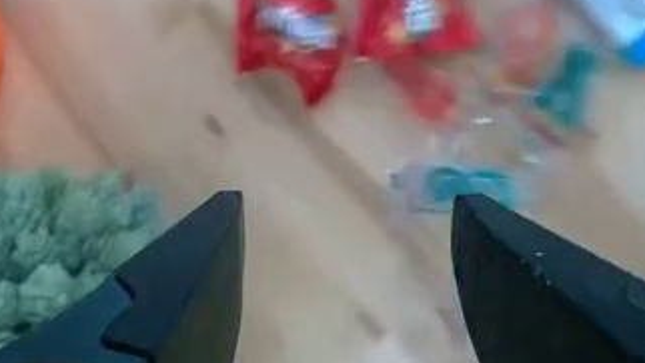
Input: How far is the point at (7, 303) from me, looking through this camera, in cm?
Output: Around 27.5 cm
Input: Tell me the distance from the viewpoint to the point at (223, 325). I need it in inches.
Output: Around 3.4 in
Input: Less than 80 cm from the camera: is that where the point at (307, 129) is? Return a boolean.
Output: True
